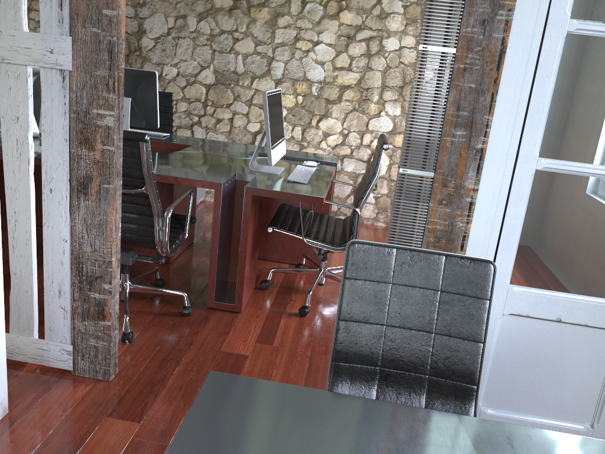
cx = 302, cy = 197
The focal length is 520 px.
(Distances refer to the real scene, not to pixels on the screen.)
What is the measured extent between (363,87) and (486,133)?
301 centimetres

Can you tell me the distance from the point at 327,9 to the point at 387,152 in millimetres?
1347

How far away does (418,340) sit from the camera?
151 cm

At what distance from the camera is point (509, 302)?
1823 mm

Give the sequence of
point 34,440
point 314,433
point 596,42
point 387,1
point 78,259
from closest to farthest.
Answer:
point 314,433 < point 596,42 < point 34,440 < point 78,259 < point 387,1

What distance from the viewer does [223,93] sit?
4767mm

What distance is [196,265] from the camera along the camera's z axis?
351 centimetres

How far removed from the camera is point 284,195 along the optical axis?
2.74 m

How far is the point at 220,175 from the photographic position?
2.93 metres

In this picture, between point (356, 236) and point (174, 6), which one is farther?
point (174, 6)

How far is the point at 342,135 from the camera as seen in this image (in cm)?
473

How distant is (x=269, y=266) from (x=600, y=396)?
2203mm

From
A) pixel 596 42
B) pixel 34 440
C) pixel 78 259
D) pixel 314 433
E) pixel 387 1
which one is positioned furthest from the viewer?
pixel 387 1

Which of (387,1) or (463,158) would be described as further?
(387,1)

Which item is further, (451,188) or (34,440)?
(34,440)

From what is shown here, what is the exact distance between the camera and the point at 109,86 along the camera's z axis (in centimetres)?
191

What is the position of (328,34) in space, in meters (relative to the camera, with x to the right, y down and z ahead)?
(0.22, -1.41, 4.52)

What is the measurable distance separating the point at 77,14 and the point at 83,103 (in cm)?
31

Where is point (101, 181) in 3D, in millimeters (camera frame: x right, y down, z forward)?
(-770, -64, 2008)

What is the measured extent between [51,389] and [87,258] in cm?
57

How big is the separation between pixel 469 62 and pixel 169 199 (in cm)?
226

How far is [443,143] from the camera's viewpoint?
5.63 feet

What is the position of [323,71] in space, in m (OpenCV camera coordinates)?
(0.18, -1.12, 4.61)
